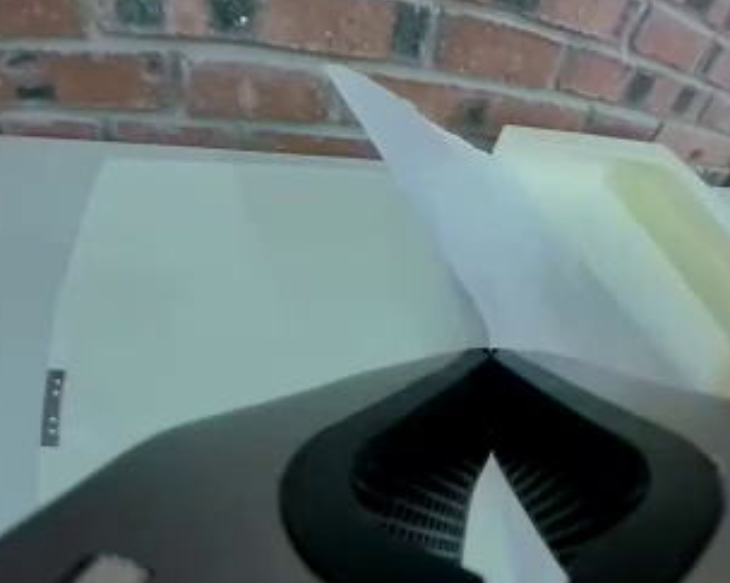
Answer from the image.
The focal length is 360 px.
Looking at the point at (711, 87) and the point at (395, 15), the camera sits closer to the point at (395, 15).
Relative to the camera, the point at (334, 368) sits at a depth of 21 cm.
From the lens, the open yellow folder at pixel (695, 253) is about 24 cm away.
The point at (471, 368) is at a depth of 10 cm.
